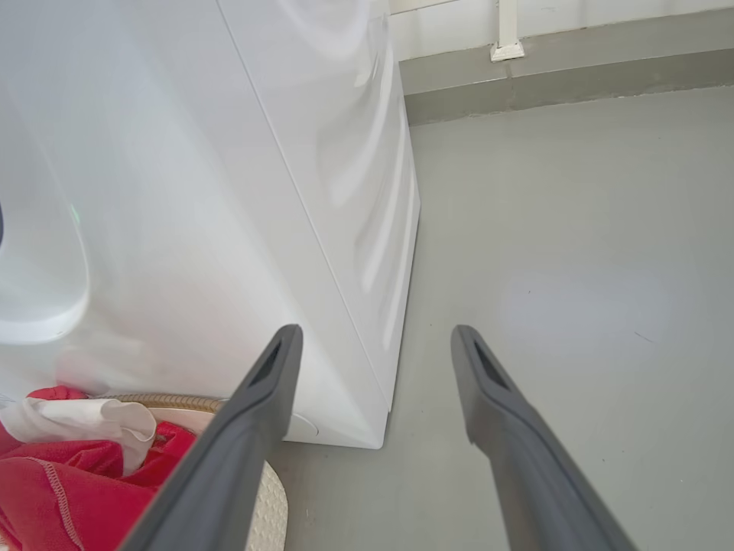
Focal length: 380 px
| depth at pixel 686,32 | 806mm |
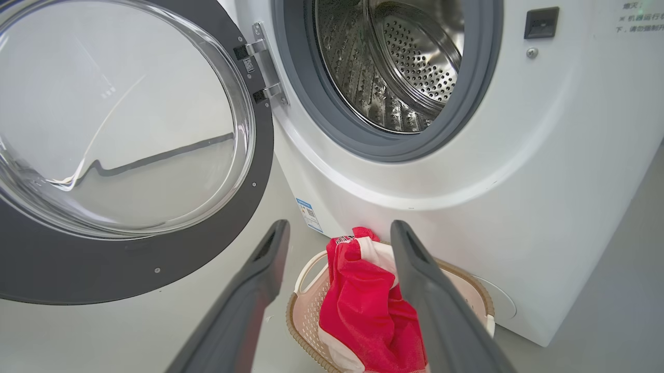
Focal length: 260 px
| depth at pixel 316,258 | 473mm |
